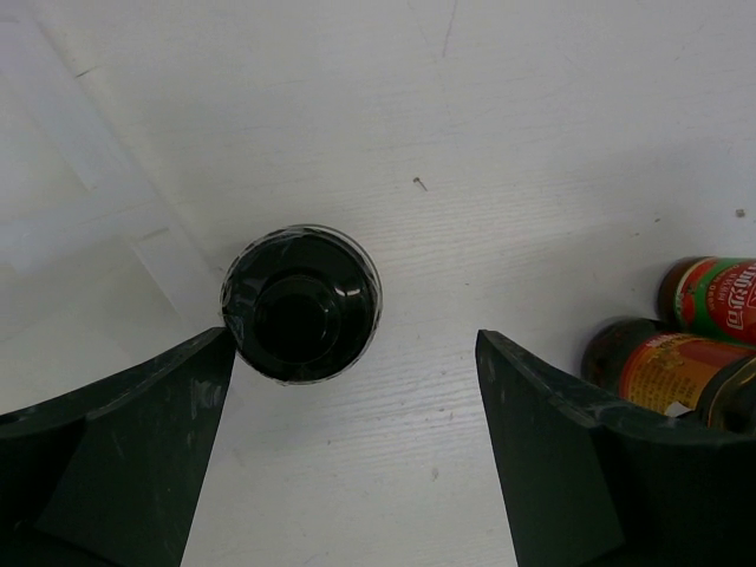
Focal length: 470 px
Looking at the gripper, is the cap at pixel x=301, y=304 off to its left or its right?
Left
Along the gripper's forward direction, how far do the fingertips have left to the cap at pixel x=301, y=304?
Around 0.006m
